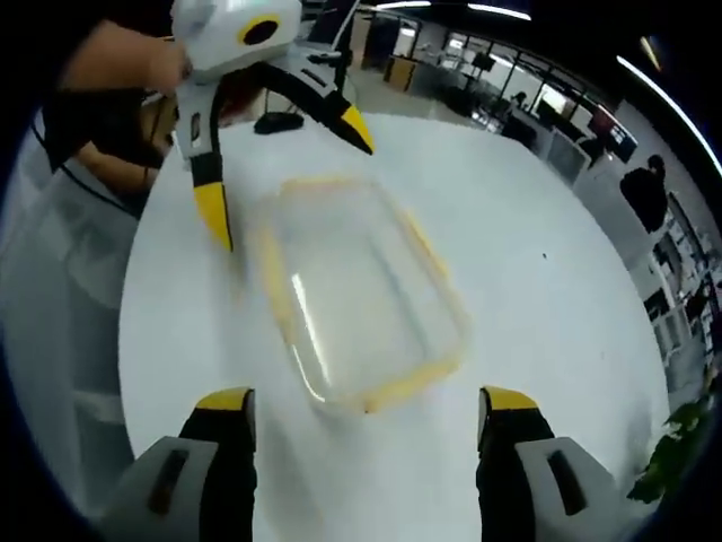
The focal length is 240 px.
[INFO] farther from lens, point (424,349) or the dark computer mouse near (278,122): The dark computer mouse near (278,122)
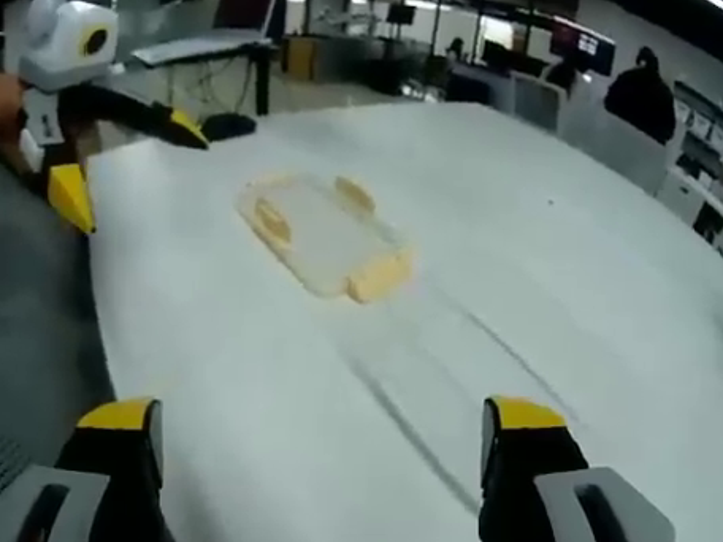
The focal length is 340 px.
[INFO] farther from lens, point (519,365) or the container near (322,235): The container near (322,235)
